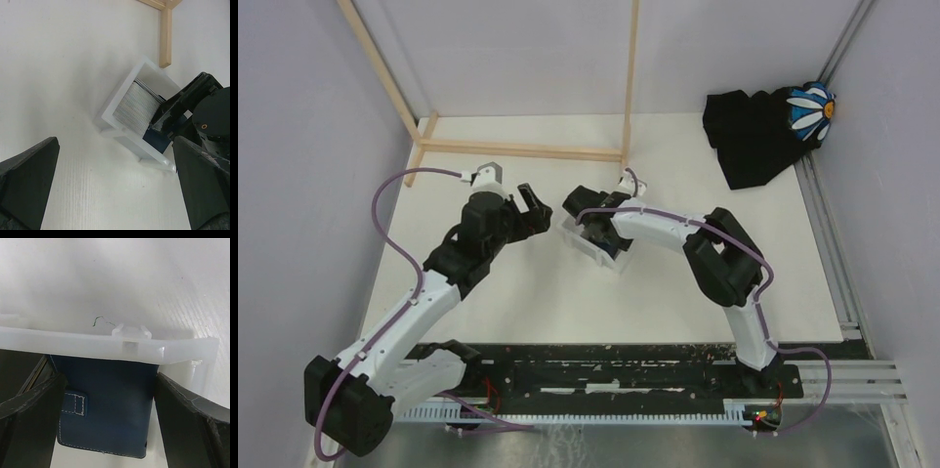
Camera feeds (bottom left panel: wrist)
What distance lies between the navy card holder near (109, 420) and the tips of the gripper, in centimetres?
3.1 cm

